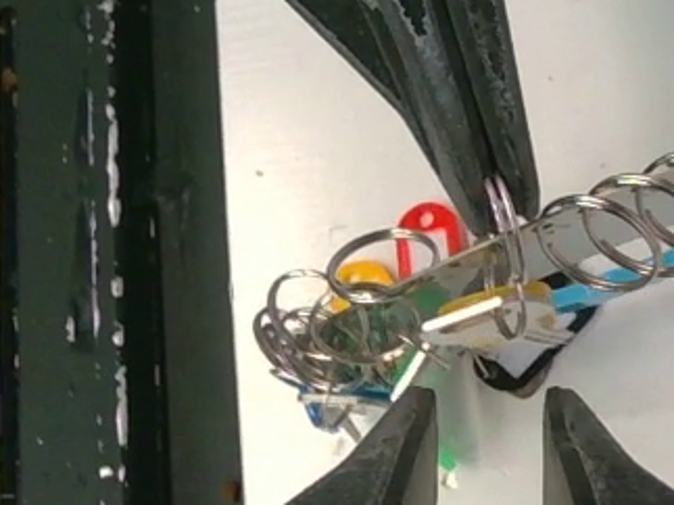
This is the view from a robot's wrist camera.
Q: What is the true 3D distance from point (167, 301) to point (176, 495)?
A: 7.1 cm
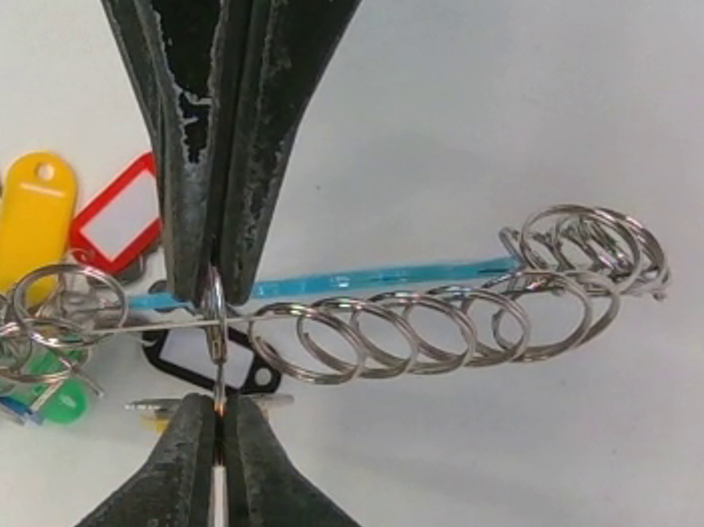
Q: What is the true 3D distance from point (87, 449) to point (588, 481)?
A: 18.3 cm
